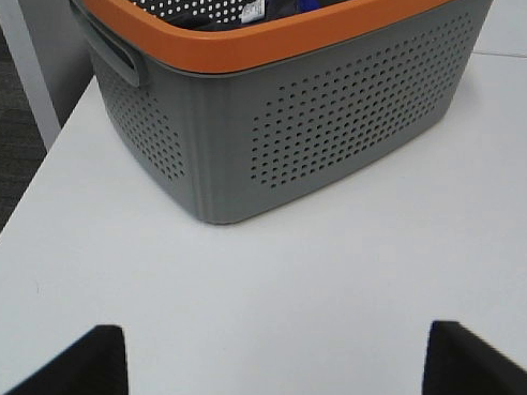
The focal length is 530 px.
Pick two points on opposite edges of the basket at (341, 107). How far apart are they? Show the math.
Real span ≈ 35.5 cm
Edge pixels: (105, 106), (448, 106)
Span in the image = 448 - 105 = 343 px
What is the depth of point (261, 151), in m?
0.419
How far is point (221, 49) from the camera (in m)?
0.327
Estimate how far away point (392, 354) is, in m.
0.400
